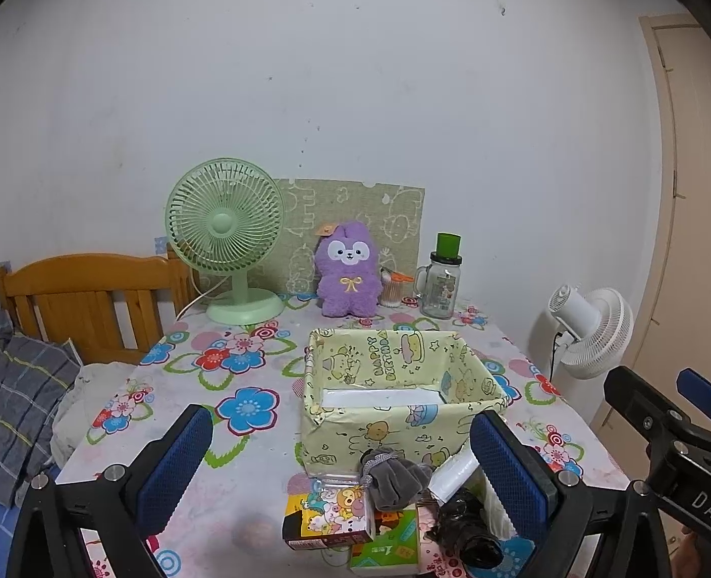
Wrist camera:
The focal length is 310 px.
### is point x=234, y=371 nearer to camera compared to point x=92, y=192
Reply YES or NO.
YES

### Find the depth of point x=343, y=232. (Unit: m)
0.697 m

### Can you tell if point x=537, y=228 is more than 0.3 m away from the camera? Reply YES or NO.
YES

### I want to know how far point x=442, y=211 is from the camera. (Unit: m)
0.744 m

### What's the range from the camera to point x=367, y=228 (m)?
0.737 m

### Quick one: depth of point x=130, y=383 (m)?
0.365 m

